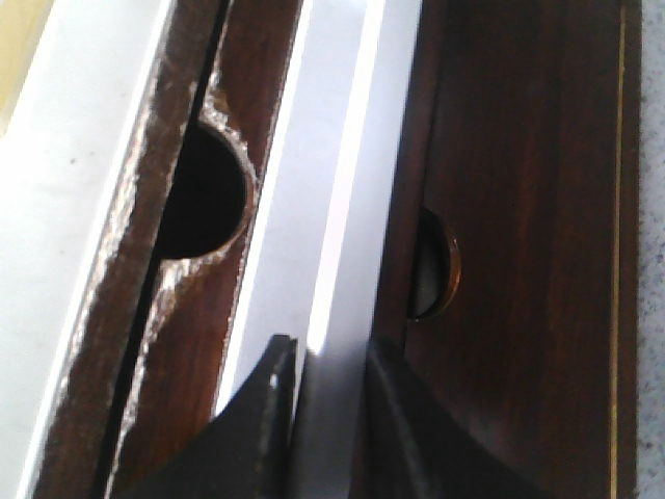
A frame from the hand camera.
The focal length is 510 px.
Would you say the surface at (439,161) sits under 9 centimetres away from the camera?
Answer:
no
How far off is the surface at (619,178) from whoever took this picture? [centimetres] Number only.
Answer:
23.0
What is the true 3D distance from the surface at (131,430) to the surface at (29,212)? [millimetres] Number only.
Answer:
60
